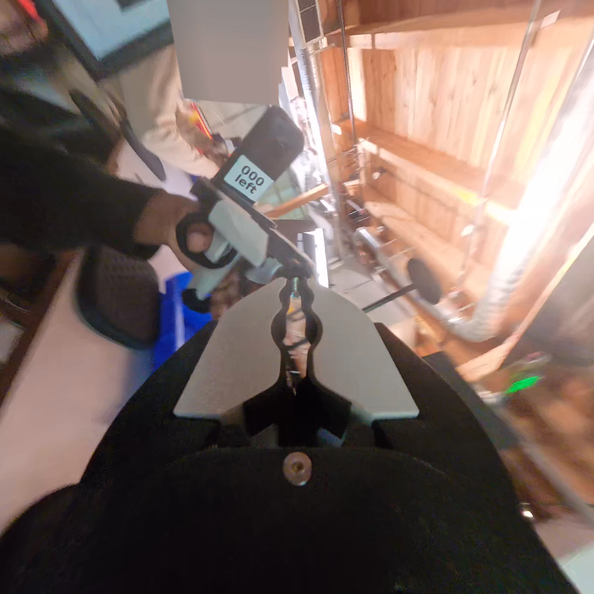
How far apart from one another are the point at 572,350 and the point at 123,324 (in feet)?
10.915

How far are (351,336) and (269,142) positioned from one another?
0.674 ft

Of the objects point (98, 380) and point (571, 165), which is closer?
point (98, 380)

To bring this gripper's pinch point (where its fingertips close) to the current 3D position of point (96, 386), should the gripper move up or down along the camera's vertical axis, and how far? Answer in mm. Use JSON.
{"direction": "down", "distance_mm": 104}

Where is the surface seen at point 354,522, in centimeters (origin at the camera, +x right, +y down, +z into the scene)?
(1.0, 3.9, 4.3)

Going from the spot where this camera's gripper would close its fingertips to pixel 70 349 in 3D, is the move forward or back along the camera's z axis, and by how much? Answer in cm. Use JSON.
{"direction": "forward", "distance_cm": 11.2}

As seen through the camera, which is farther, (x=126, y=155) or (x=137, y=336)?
(x=126, y=155)

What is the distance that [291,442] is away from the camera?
0.171m

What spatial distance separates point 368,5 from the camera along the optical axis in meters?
3.198

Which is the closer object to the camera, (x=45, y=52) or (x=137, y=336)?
(x=137, y=336)

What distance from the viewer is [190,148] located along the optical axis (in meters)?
0.862

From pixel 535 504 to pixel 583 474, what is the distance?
155.1 centimetres

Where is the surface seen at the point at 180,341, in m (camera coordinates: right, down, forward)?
(-0.168, 0.065, 0.360)

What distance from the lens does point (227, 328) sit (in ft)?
0.300

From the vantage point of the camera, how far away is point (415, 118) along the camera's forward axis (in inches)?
131.19

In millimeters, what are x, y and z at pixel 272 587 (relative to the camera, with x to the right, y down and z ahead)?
(-4, 43, 37)

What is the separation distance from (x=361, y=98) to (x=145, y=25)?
199.09 inches

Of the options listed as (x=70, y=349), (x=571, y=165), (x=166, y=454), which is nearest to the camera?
(x=166, y=454)

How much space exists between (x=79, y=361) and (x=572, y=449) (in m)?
5.651

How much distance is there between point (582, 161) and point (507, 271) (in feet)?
3.025

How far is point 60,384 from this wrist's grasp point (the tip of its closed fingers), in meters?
0.254

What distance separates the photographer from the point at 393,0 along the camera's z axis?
283.5 cm

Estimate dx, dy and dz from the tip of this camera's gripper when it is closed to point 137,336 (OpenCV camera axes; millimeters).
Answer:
(-214, 61, 189)

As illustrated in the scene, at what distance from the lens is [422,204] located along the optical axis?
13.373 feet

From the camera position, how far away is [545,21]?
149.7 cm

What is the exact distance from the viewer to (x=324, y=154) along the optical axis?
4.769 metres

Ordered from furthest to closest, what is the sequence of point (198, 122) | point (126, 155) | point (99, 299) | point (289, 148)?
point (198, 122)
point (126, 155)
point (99, 299)
point (289, 148)
